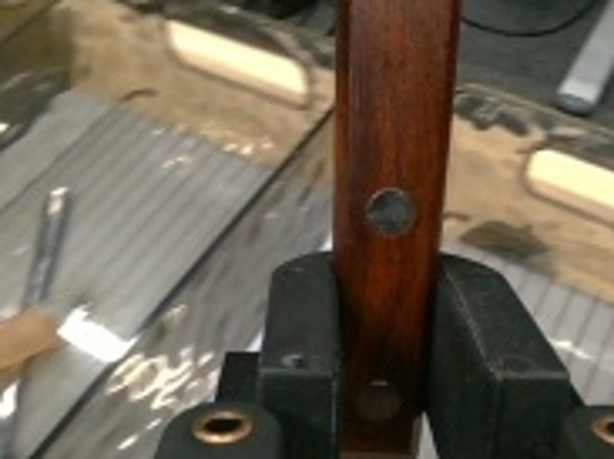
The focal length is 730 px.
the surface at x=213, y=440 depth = 6.7 centimeters
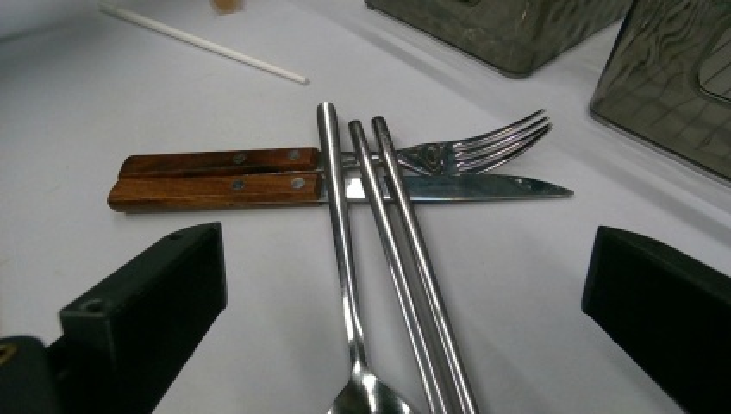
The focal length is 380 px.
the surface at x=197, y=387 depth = 12.3 centimeters
